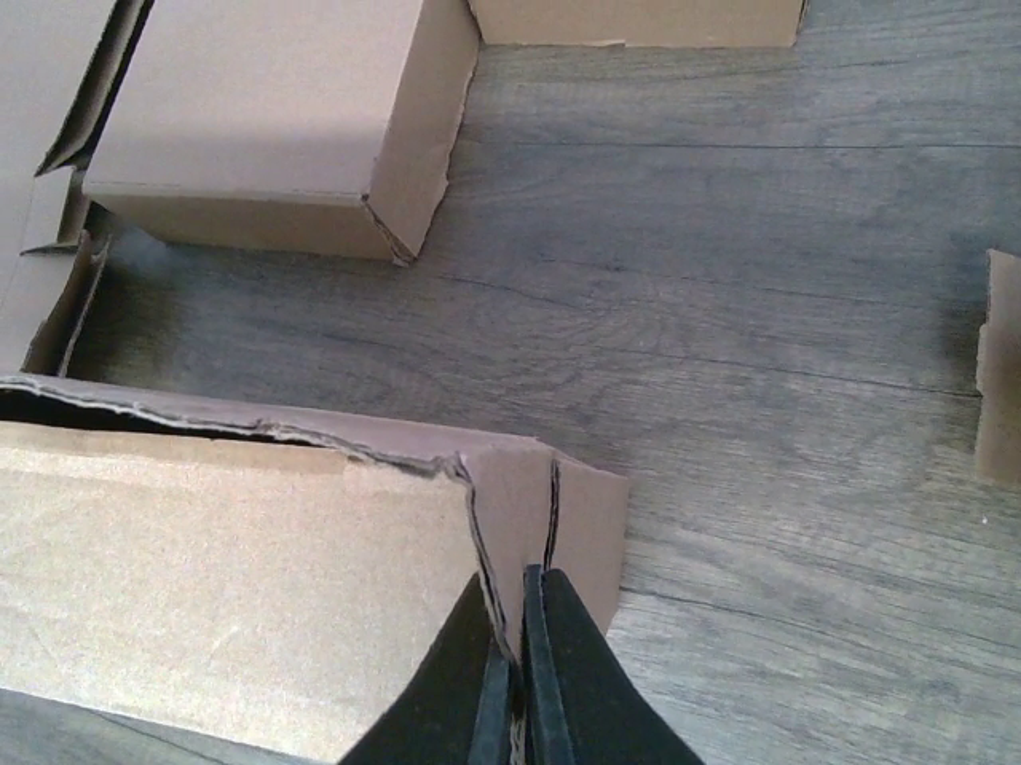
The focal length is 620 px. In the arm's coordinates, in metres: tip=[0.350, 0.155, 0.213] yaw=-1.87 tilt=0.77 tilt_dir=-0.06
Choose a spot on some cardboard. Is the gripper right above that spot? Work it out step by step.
Cardboard: at (249, 588)
Going straight down, the gripper lands at: (517, 606)
Offset right in the image ≈ -0.057 m
Offset up in the image ≈ 0.002 m
Image right, in the arm's axes = (cos(yaw), sin(yaw)) = (cos(-1.87), sin(-1.87)) = (-0.295, -0.956)
Image up, in the arm's axes = (-sin(yaw), cos(yaw)) = (0.956, -0.295)
Move = offset right · image right + offset up · image up = -0.057 · (-0.295, -0.956) + 0.002 · (0.956, -0.295) = (0.019, 0.054) m
Goal = tip + move = (0.350, 0.155) + (0.019, 0.054) = (0.369, 0.209) m
Distance to move = √(0.019² + 0.054²) = 0.057 m
Lined up (within 0.02 m)? 0.057 ≥ 0.02, so no
